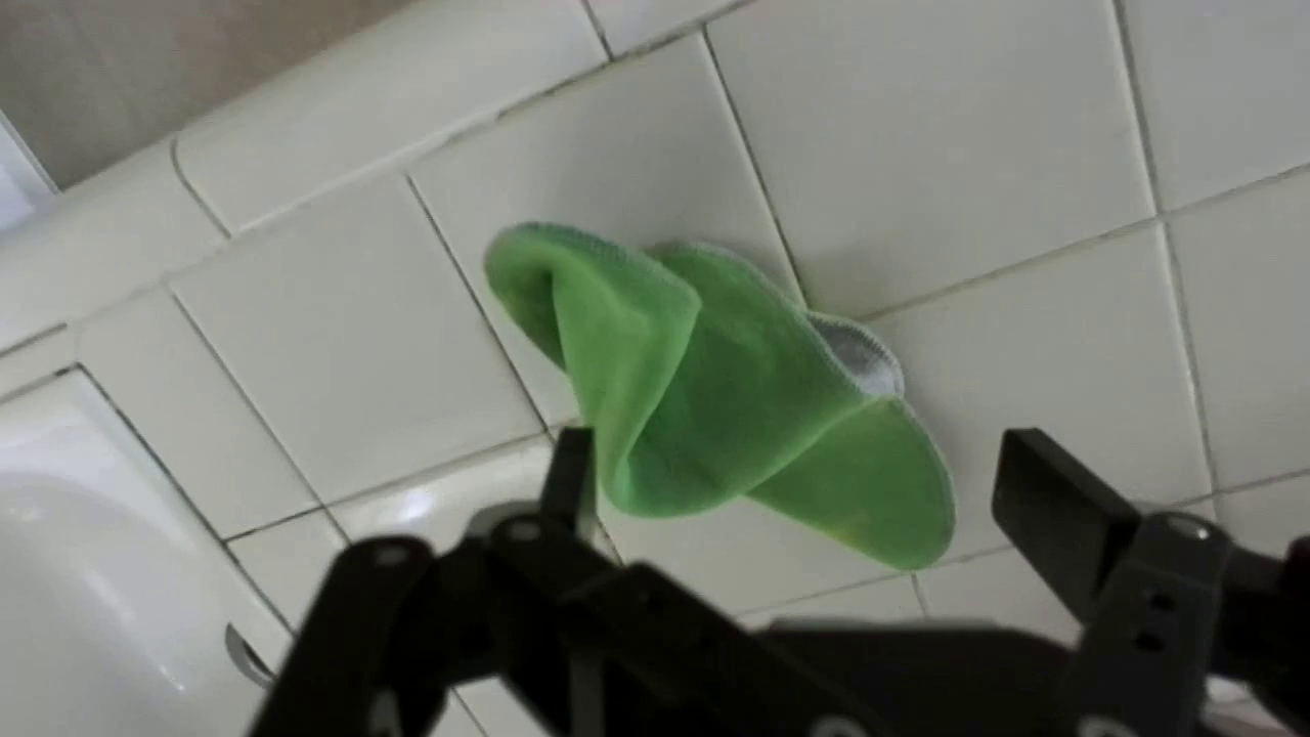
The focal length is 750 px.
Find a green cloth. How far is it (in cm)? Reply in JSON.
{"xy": [739, 387], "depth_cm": 24.1}
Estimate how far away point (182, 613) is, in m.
0.629
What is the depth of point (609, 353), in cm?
21.5
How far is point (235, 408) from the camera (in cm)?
30.9
